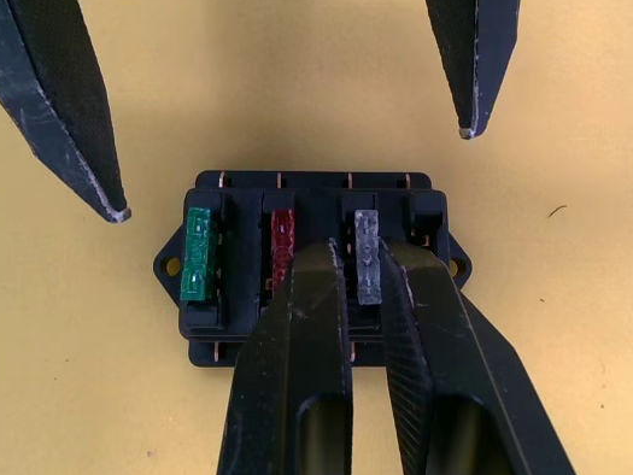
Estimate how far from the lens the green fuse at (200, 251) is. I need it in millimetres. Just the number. 113
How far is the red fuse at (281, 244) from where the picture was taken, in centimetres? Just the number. 11.9
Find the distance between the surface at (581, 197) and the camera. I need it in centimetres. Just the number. 13.4
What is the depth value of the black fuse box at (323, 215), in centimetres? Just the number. 12.3
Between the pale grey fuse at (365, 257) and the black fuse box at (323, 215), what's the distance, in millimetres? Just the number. 20
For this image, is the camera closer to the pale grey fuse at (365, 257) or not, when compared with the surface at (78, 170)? no
